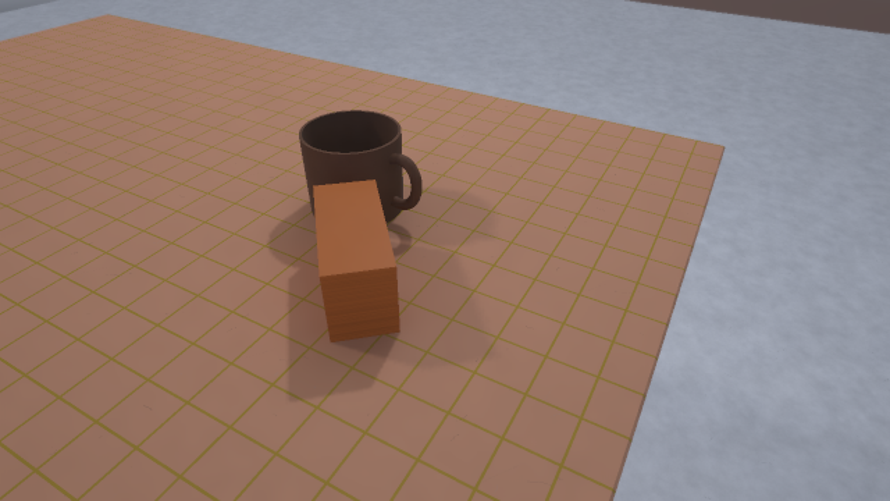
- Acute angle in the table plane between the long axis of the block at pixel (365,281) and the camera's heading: 13 deg
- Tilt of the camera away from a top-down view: 53 deg
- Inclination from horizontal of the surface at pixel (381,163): 89 deg
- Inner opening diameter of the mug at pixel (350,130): 84mm
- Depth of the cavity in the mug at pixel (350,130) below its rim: 69mm
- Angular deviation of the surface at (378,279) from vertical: 0 deg
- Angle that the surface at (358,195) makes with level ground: 0 deg
